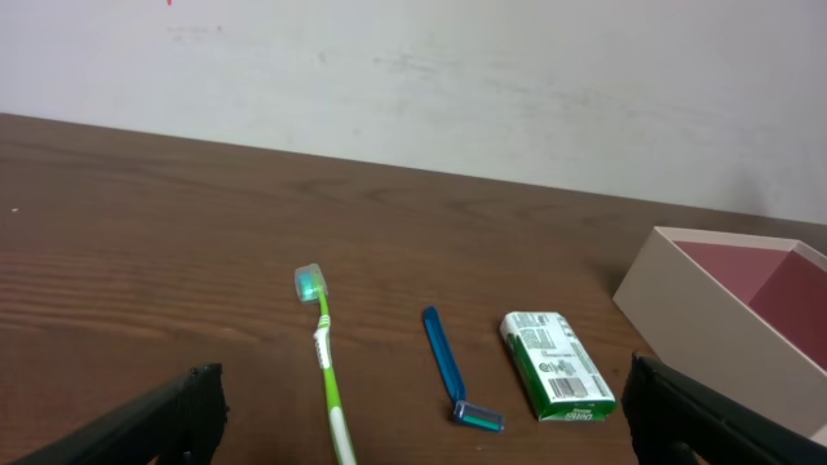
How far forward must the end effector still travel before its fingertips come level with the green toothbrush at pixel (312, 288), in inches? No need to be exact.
About 9 in.

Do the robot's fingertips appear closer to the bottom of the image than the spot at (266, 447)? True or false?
False.

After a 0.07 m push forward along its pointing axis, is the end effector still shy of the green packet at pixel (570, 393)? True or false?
True.

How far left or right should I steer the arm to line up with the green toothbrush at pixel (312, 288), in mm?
86 mm to the left.

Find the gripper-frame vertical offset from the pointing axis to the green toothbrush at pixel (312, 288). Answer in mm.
120 mm down.

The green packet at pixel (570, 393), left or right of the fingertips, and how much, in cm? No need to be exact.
11 cm to the right.

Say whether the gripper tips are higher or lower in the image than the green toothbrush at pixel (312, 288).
Lower.

